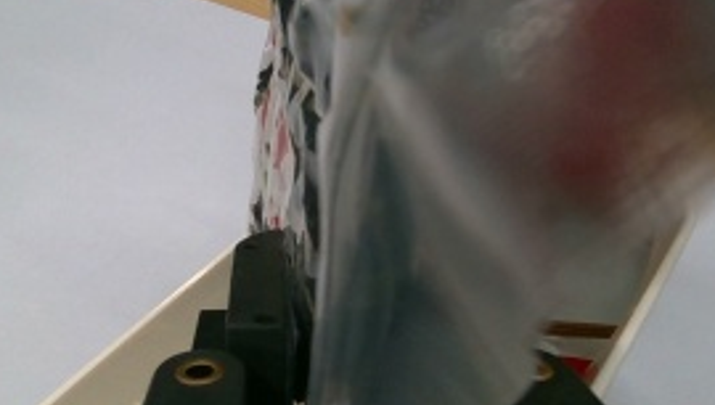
does the spot at x=223, y=242 sit closer to the lens than the spot at x=244, y=1 does
yes
I need the actual distance from the spot at x=107, y=390 to the spot at x=223, y=242, not the on-screen one.
That's roughly 122 mm.
The spot at x=99, y=72 and the spot at x=120, y=9: distance?
Somewhere around 108 mm.
Tell me if the spot at x=80, y=311 is nearer to the camera than 140 mm.
no
Work out how far the spot at x=99, y=72 is from the camera's viewpoint.
It's 434 mm away.
